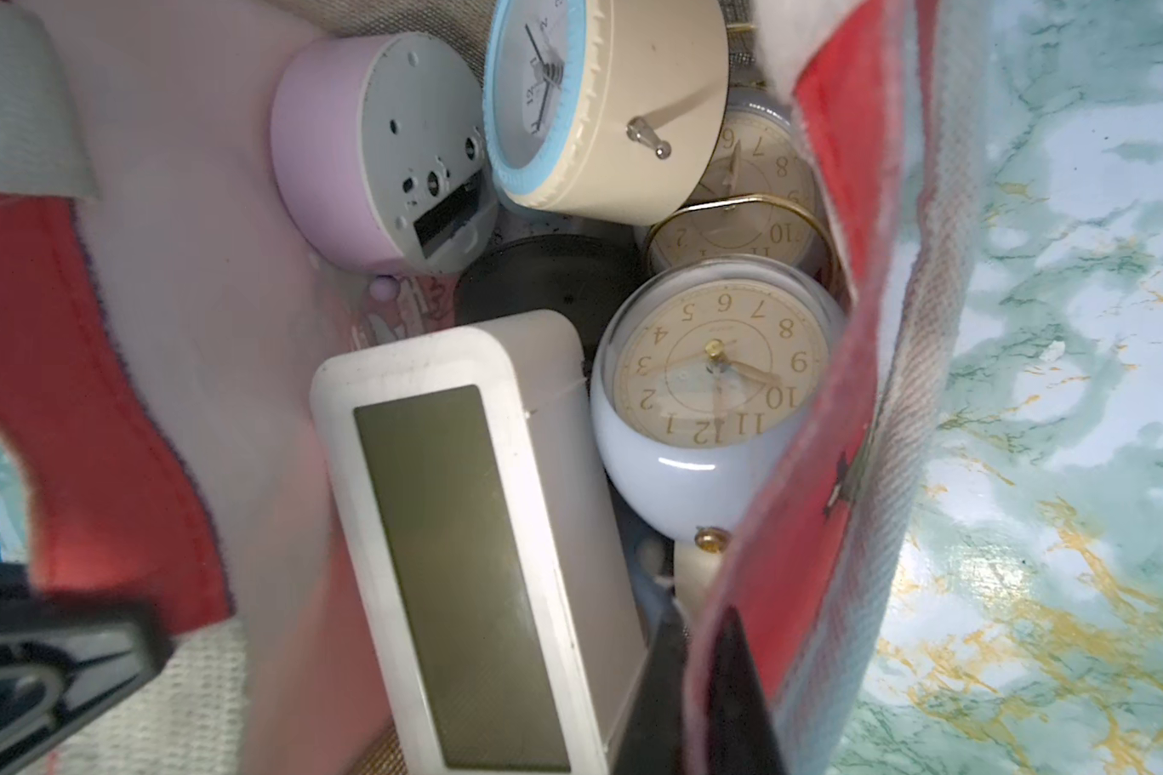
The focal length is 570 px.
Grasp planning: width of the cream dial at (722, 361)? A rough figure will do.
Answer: 7 cm
